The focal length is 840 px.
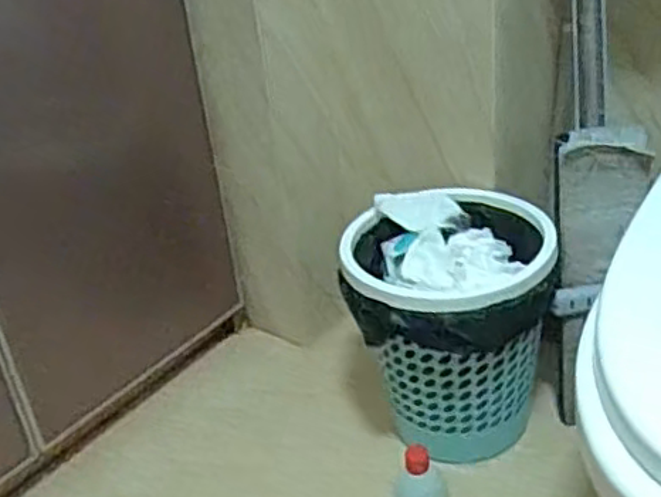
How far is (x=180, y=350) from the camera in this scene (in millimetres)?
1315

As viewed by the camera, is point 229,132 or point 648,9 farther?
point 229,132

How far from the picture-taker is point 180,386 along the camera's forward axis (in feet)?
4.188

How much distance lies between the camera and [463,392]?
101.0cm

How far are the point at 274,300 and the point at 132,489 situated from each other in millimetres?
332

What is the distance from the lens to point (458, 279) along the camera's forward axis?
1.017m

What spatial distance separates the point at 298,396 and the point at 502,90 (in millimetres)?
510

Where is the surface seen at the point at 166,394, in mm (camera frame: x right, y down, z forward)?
(-236, 212, 1272)

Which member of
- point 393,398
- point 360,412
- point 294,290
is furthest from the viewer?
point 294,290

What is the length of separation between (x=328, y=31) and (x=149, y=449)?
24.05 inches

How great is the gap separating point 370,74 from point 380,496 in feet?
1.846

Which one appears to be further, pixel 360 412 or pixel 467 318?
pixel 360 412

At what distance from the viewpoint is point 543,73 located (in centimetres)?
107.0

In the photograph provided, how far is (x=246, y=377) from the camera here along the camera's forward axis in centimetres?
125.8

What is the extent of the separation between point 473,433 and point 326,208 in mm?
395

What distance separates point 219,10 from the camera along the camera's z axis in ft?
3.662

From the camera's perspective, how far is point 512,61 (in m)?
1.044

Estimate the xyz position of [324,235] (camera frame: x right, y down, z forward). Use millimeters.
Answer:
(-8, -20, 1250)

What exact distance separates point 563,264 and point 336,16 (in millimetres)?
446

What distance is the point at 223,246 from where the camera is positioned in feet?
4.311

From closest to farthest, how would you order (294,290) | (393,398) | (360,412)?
(393,398), (360,412), (294,290)

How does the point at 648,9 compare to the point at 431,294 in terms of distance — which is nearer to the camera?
the point at 431,294

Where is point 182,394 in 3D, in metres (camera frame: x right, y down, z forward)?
(-0.212, 0.211, 1.259)
